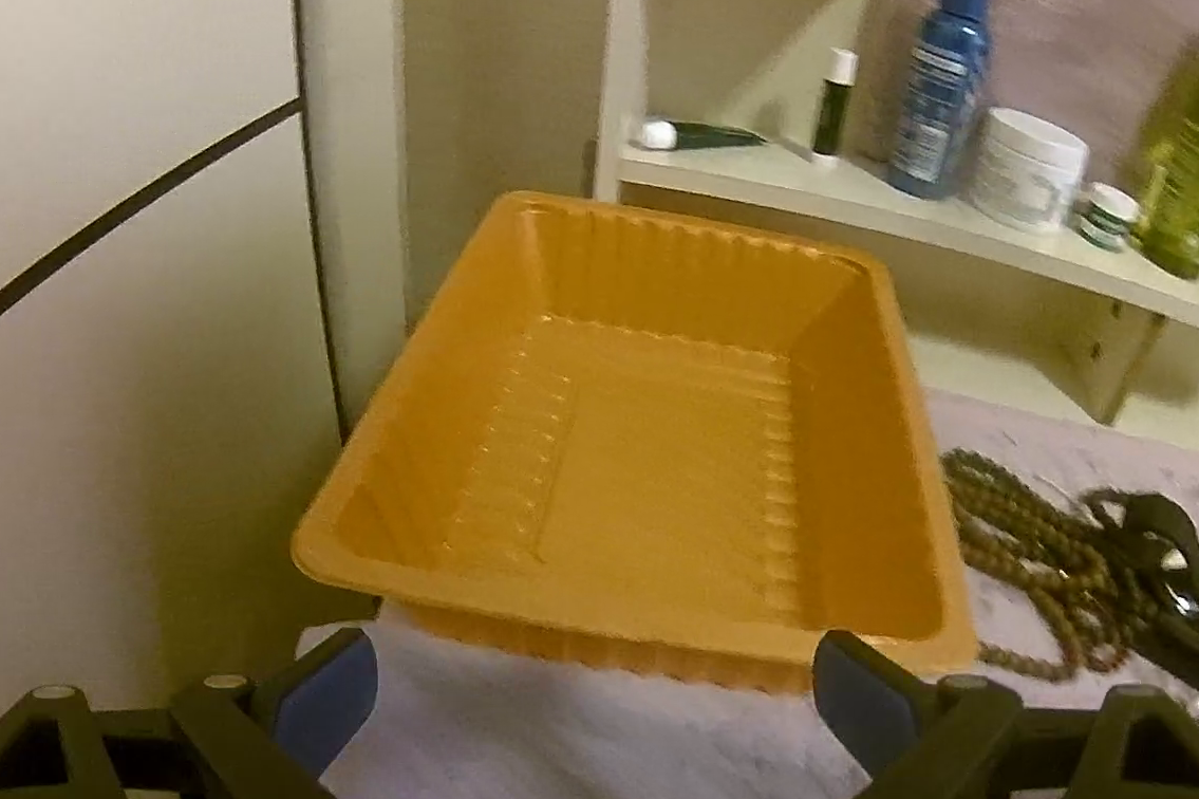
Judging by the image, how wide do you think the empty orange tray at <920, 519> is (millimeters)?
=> 225 mm
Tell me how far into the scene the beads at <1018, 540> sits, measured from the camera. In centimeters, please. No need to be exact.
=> 35 cm
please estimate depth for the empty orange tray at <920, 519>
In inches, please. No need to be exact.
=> 11 in
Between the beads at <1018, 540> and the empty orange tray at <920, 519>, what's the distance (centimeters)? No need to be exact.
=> 12 cm
